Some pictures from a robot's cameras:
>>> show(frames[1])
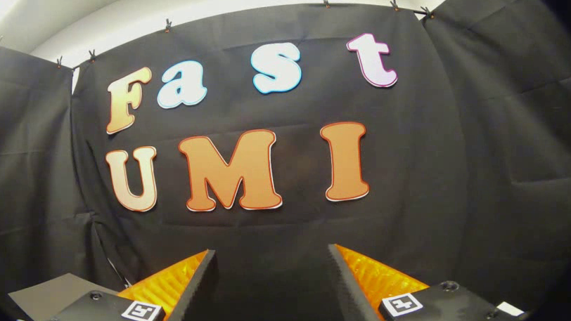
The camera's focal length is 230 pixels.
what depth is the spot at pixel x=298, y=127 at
around 0.850 metres

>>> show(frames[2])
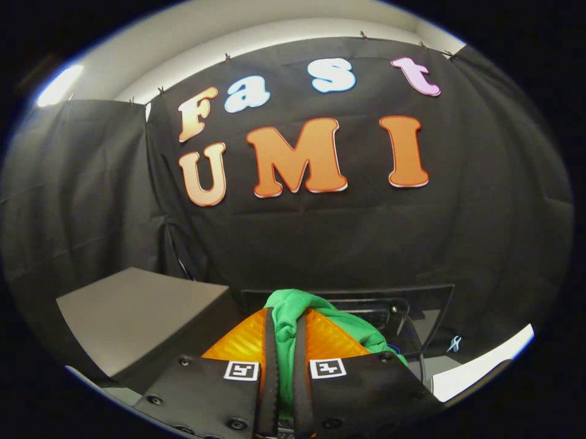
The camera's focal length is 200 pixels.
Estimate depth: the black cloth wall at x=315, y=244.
around 0.809 metres

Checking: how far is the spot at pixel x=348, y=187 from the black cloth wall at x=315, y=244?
around 0.294 metres

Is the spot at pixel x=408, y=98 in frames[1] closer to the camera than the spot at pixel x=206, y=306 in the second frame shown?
nope

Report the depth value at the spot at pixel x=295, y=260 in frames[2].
around 0.859 metres

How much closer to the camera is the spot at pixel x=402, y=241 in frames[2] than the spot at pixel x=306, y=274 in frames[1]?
0.110 metres

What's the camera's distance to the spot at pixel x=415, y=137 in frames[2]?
around 0.607 metres

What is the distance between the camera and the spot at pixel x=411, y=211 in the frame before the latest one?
around 0.801 metres

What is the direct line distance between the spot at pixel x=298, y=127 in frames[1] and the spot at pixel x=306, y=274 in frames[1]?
around 0.664 metres

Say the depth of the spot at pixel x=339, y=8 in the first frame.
around 0.926 metres

